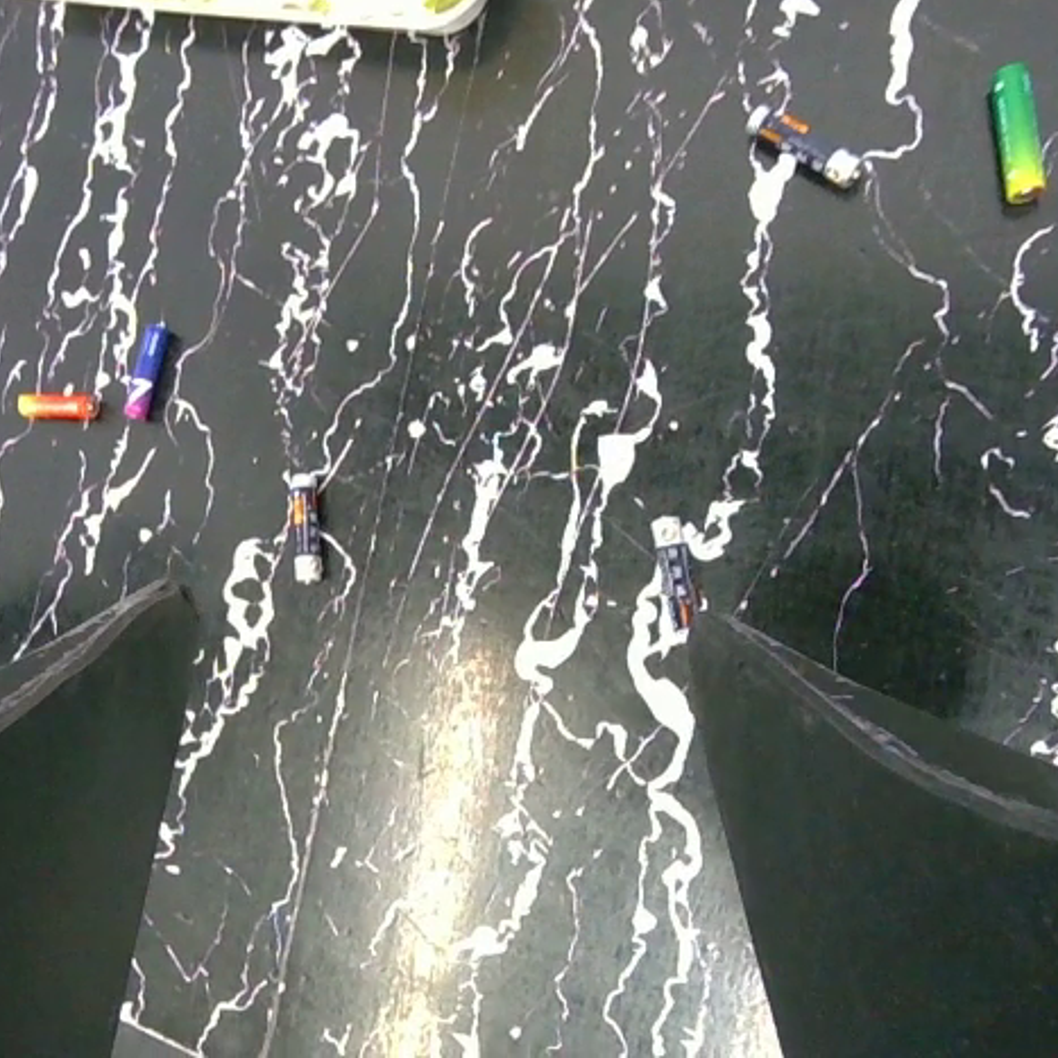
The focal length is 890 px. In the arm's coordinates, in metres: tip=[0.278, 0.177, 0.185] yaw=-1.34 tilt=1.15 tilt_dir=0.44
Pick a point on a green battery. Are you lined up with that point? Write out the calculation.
Green battery: at (1016, 130)
Where the gripper would land if it went straight down: (647, 684)
Error right in the image ≈ 0.129 m
Error up in the image ≈ 0.167 m
Image right, in the arm's axes = (cos(yaw), sin(yaw)) = (cos(-1.34), sin(-1.34)) = (0.229, -0.973)
Image up, in the arm's axes = (-sin(yaw), cos(yaw)) = (0.973, 0.229)
Move = error right × image right + error up × image up = 0.129 × (0.229, -0.973) + 0.167 × (0.973, 0.229) = (0.192, -0.087) m
Goal = tip + move = (0.278, 0.177) + (0.192, -0.087) = (0.470, 0.090) m
Distance to move = √(0.192² + (-0.087)²) = 0.211 m
Lined up (within 0.02 m)? 0.211 ≥ 0.02, so no
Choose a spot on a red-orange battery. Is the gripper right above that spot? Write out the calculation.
Red-orange battery: at (55, 406)
Where the gripper would land if it went straight down: (647, 684)
Error right in the image ≈ -0.264 m
Error up in the image ≈ 0.134 m
Image right, in the arm's axes = (cos(yaw), sin(yaw)) = (cos(-1.34), sin(-1.34)) = (0.229, -0.973)
Image up, in the arm's axes = (-sin(yaw), cos(yaw)) = (0.973, 0.229)
Move = error right × image right + error up × image up = -0.264 × (0.229, -0.973) + 0.134 × (0.973, 0.229) = (0.070, 0.288) m
Goal = tip + move = (0.278, 0.177) + (0.070, 0.288) = (0.348, 0.465) m
Distance to move = √(0.070² + 0.288²) = 0.296 m
Lined up (within 0.02 m)? 0.296 ≥ 0.02, so no
